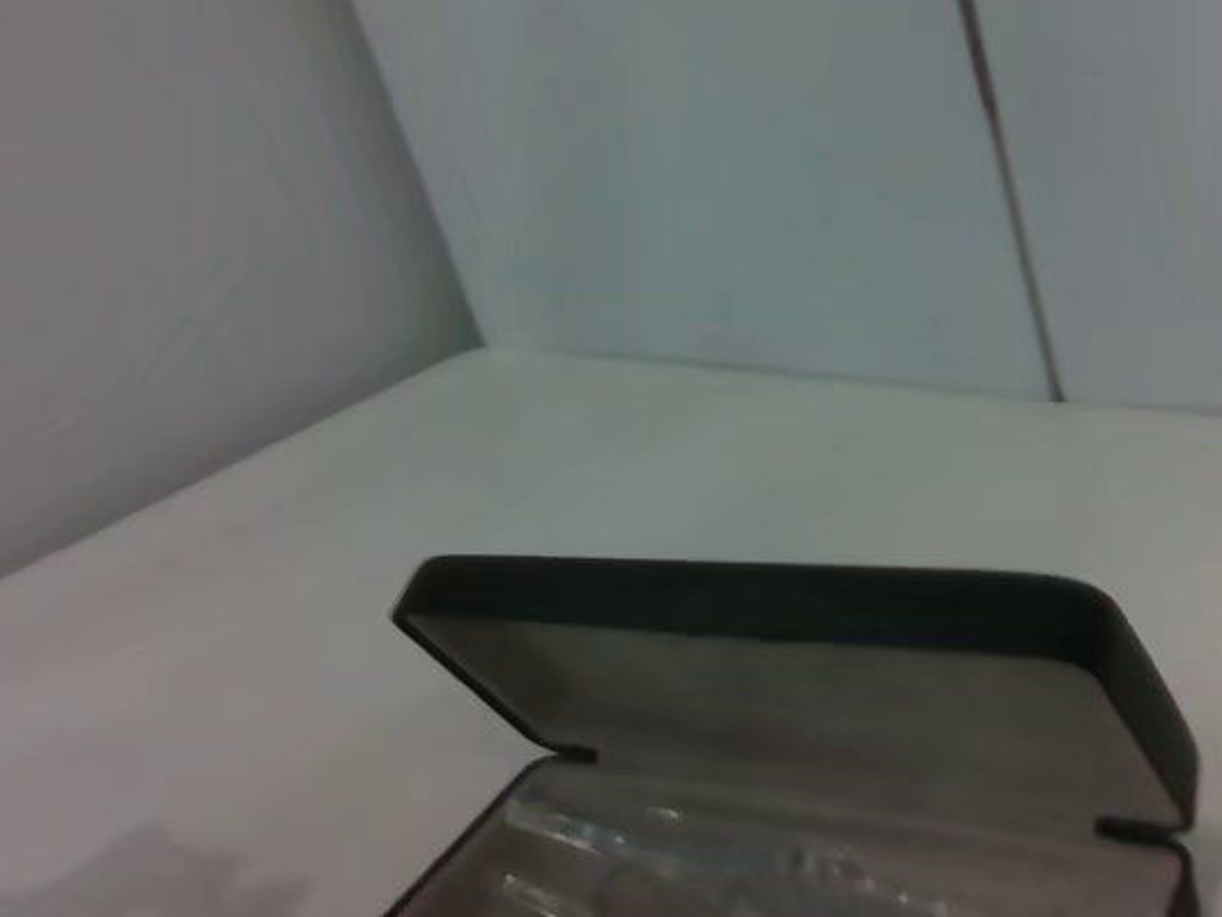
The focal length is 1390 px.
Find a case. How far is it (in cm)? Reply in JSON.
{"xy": [908, 743], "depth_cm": 27.0}
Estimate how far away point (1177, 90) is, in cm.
40.8
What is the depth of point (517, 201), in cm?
69.8
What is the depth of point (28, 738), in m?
0.473
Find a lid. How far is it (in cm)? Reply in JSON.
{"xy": [1004, 697], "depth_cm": 23.8}
